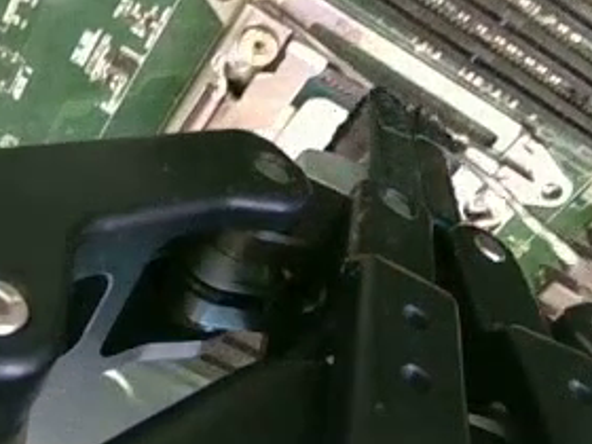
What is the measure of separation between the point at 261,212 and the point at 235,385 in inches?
1.12

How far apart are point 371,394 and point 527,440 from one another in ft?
0.068

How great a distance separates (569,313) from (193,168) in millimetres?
57

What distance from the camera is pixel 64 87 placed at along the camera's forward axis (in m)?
0.202

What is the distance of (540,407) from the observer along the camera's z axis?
3.42 inches

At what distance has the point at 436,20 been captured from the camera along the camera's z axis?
18.0 centimetres

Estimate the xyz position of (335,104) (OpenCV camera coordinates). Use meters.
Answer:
(0.009, -0.027, 0.190)

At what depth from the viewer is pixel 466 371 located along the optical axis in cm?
10.5

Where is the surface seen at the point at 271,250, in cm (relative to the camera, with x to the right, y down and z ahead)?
(-0.3, 0.4, 10.8)

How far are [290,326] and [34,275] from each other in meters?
0.044

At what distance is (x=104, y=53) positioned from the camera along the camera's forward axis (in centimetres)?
19.6

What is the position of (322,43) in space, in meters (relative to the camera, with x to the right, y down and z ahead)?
(0.006, -0.040, 0.185)

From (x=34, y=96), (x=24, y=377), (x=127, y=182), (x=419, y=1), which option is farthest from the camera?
(x=34, y=96)

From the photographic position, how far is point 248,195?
0.104m

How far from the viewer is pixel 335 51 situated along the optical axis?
18.7 centimetres

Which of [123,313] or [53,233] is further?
[123,313]

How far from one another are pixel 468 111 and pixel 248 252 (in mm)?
103

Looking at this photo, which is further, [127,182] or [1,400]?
[127,182]

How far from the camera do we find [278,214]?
106 millimetres

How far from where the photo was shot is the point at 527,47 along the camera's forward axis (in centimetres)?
18.1

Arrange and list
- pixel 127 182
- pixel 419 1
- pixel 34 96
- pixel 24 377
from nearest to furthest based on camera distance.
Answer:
pixel 24 377, pixel 127 182, pixel 419 1, pixel 34 96

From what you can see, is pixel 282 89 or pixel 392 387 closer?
pixel 392 387
